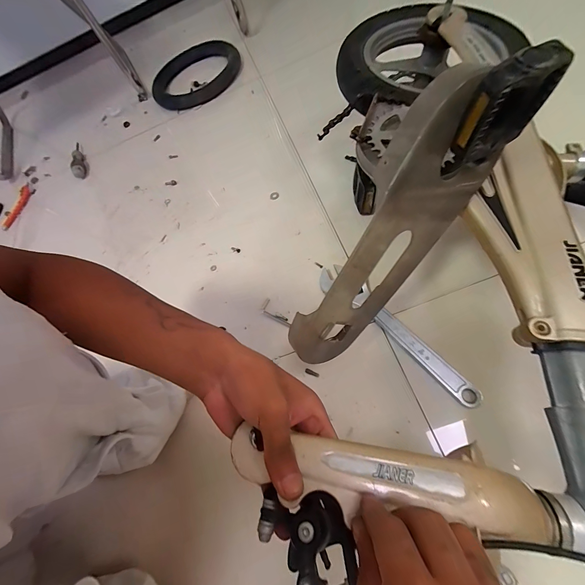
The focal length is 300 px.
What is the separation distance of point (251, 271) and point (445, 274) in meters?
0.342

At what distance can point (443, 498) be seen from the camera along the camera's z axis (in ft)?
0.651

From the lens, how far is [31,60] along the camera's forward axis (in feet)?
4.153

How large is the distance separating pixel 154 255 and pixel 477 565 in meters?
0.678

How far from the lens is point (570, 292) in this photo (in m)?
0.284

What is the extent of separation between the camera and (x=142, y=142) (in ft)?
2.854

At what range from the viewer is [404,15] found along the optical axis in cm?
52.0

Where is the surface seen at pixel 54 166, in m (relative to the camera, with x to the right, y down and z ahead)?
(-0.765, -0.405, 0.951)

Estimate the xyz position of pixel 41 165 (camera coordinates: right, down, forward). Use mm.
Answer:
(-804, -406, 950)

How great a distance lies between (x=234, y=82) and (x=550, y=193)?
0.860m

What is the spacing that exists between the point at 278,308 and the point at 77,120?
1.102 m

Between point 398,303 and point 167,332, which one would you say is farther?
point 398,303

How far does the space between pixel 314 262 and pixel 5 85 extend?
1.748m

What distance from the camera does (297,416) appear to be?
0.237m

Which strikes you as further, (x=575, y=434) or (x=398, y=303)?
(x=398, y=303)

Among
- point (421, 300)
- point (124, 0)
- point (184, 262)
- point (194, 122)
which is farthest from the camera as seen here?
point (124, 0)

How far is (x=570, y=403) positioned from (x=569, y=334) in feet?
0.196

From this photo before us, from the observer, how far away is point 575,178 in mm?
364

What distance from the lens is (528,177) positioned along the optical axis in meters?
0.340

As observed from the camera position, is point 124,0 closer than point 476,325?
No

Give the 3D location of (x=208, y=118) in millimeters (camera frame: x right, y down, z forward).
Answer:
(-239, -497, 846)

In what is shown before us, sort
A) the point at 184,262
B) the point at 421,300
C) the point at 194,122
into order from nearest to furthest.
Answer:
the point at 421,300, the point at 184,262, the point at 194,122

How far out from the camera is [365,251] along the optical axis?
298mm
